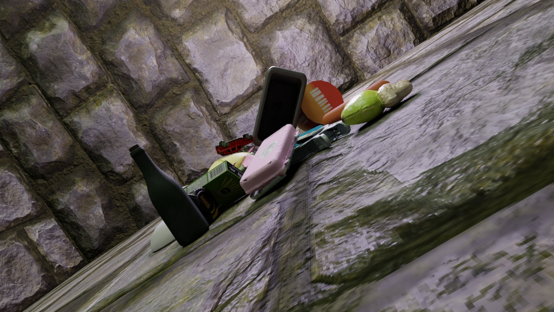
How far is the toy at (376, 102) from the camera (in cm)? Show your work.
Endpoints: (341, 120), (408, 80)
Real span ≈ 12.1 cm
Apparent span = sqrt((408 - 341)^2 + (120 - 80)^2) = 78 px
Focal length ≈ 400 px
Depth = focal length * real span / apparent span = 400 * 12.1 / 78 = 62.1 cm
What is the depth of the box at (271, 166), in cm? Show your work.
Endpoints: (293, 126), (250, 198)
Real span ≈ 14.0 cm
Apparent span = sqrt((293 - 250)^2 + (198 - 126)^2) = 84 px
Depth = focal length * real span / apparent span = 400 * 14.0 / 84 = 66.7 cm
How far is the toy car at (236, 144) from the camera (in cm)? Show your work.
Endpoints: (215, 150), (253, 139)
Real span ≈ 9.0 cm
Apparent span = sqrt((253 - 215)^2 + (150 - 139)^2) = 40 px
Depth = focal length * real span / apparent span = 400 * 9.0 / 40 = 90.0 cm
